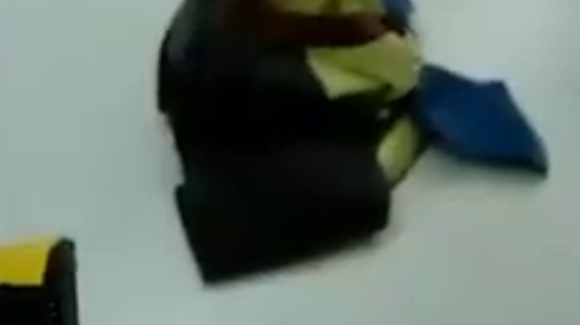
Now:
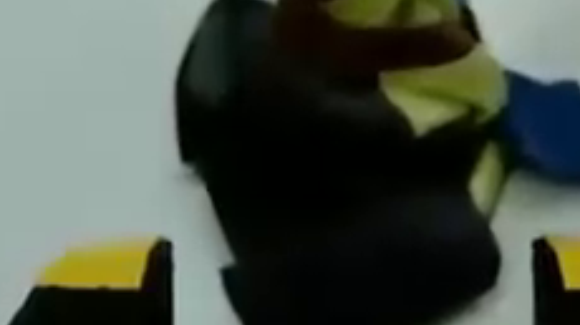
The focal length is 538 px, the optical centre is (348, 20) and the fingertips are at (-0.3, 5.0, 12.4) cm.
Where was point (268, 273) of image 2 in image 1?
[206, 191]
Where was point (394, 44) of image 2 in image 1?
[318, 26]
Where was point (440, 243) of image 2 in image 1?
[341, 184]
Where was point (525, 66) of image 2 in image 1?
[463, 68]
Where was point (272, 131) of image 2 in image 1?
[218, 84]
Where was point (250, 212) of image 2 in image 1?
[201, 149]
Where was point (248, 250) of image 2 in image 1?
[195, 174]
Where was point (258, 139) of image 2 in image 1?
[208, 91]
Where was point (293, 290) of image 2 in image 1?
[223, 205]
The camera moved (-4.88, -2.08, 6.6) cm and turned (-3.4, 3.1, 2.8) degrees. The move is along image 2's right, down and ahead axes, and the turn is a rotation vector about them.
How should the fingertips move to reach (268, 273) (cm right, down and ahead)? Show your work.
In image 1: (206, 191)
Lens distortion: too large to triangulate
Depth by eye ≈ 17.9 cm
Right of the camera ≈ -2.9 cm
Down from the camera ≈ 9.2 cm
From the fingertips = (right, down, depth) − fingertips = (-2.9, 9.2, 17.9) − (-0.3, 5.0, 12.4) = (-2.6, 4.2, 5.5) cm
Between the fingers? no
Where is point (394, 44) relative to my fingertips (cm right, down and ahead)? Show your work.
In image 1: (318, 26)
Lens distortion: small
With the camera's turn undone = (318, 26) rotated by (3.4, -3.1, -2.8) degrees = (288, -4)
Shift in x = 288 − 394 = -106 px
Pixels from centre = 288 − 348 = -60 px
Depth = (focal length × move right − pixels from centre × move ahead) / shift = (538 × (-4.88) − (-60) × 6.6) / (-106) = (-2625.44 − (-396)) / (-106) = -2229.44 / (-106) = 21.0 cm
Right of the camera = (x − centre x) × depth / focal length = (394 − 348) × 21.0 / 538 = 1.8 cm
Down from the camera = (y − centre y) × depth / focal length = (44 − 20) × 21.0 / 538 = 0.9 cm
From the fingertips = (right, down, depth) − fingertips = (1.8, 0.9, 21.0) − (-0.3, 5.0, 12.4) = (2.1, -4.1, 8.6) cm
Between the fingers? no
